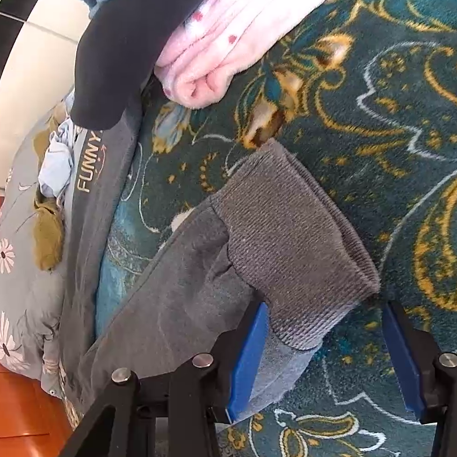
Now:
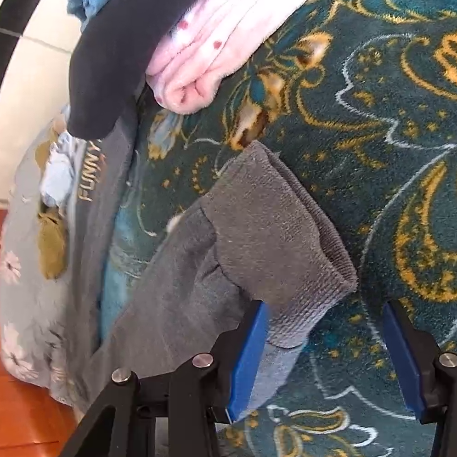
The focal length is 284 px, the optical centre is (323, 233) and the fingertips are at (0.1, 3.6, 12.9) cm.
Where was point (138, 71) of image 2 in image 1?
[150, 62]
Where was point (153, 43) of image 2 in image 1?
[166, 33]
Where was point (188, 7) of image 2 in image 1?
out of view
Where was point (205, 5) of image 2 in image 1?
out of view
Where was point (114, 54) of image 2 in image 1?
[124, 43]
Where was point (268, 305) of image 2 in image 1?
[285, 306]
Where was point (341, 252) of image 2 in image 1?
[363, 254]
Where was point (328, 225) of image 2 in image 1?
[348, 227]
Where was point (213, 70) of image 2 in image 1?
[226, 65]
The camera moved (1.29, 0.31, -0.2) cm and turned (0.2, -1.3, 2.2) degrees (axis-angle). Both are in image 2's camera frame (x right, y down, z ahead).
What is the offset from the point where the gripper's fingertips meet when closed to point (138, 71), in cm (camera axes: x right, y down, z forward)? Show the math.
Match in image 1: (150, 62)
Lens distortion: too large to triangulate
Estimated depth ≈ 17.0 cm
Right of the camera ≈ -15.4 cm
Down from the camera ≈ -13.5 cm
From the fingertips = (right, down, depth) − fingertips = (-15.4, -13.5, 17.0) − (0.1, 3.6, 12.9) = (-15.5, -17.1, 4.1) cm
If I closed now, would that point be between the fingertips? no
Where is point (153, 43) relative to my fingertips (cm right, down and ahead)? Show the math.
Match in image 1: (166, 33)
Lens distortion: too large to triangulate
Estimated depth ≈ 15.7 cm
Right of the camera ≈ -13.6 cm
Down from the camera ≈ -15.2 cm
From the fingertips = (right, down, depth) − fingertips = (-13.6, -15.2, 15.7) − (0.1, 3.6, 12.9) = (-13.7, -18.8, 2.8) cm
If I closed now, would that point be between the fingertips? no
